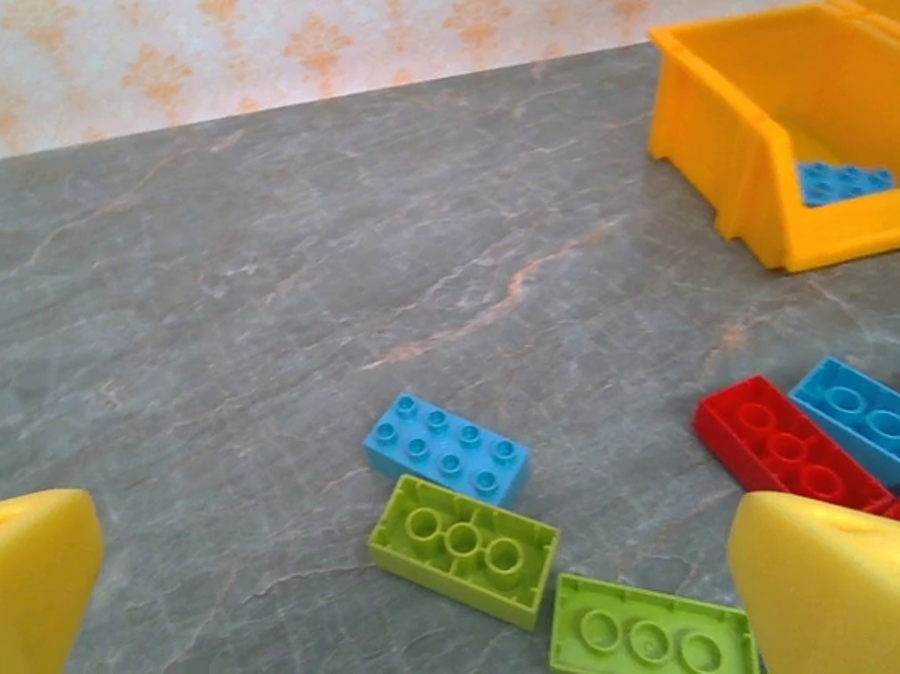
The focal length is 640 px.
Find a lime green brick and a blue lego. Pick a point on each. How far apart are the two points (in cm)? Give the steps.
Lime green brick: pixel (480, 553), depth ≈ 23.3 cm
Blue lego: pixel (422, 439), depth ≈ 26.6 cm
Offset across the image ≈ 3.9 cm
Depth offset = 26.6 - 23.3 = 3.3 cm
Straight-line distance = √(offset across the image² + depth offset²) = √(3.9² + 3.3²) = 5.1 cm
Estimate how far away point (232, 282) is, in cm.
39.1
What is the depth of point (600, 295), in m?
0.347
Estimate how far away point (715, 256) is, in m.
0.359
